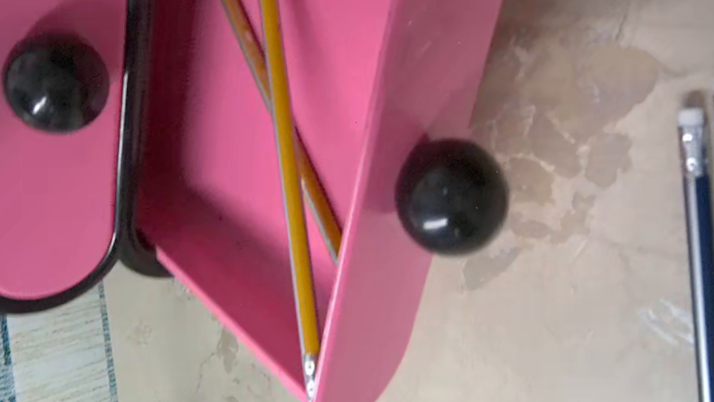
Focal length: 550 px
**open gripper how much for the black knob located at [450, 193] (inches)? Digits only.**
1.2

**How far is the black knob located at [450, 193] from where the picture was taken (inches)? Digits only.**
5.9

